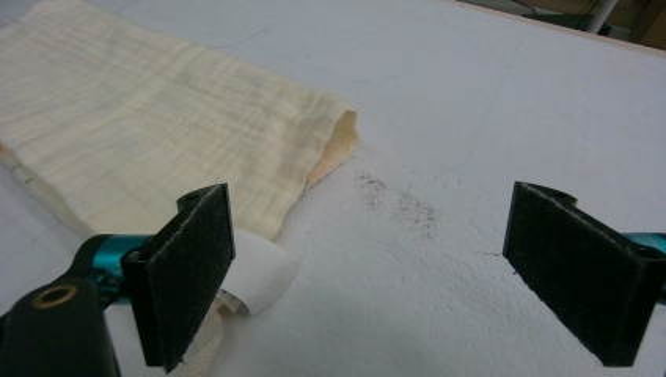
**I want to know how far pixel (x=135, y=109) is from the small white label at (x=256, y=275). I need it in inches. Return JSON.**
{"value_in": 6.1}

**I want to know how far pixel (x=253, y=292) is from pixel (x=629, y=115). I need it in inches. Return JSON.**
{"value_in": 11.0}

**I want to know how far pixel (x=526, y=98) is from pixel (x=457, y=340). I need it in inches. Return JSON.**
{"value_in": 7.7}

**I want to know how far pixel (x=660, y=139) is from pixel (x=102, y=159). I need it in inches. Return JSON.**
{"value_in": 13.6}

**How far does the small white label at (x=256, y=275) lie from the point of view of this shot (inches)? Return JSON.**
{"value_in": 5.6}

